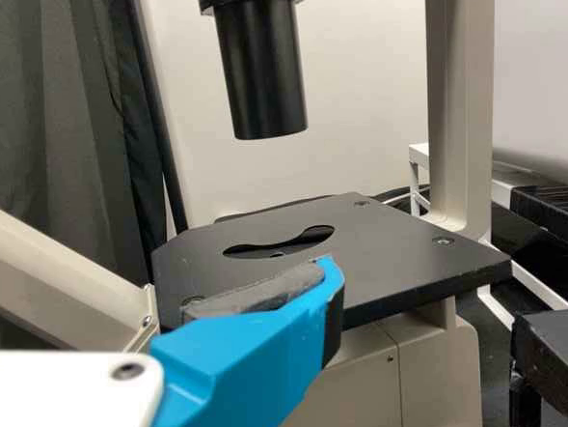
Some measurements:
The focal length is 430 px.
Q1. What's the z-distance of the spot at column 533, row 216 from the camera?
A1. ~15.2 in

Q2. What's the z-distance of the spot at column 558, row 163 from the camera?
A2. ~13.5 in

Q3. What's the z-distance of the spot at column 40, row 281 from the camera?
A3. ~8.9 in

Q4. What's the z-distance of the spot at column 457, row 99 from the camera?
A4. ~11.3 in

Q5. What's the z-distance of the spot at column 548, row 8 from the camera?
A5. ~13.2 in

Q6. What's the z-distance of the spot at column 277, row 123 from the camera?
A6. ~9.7 in

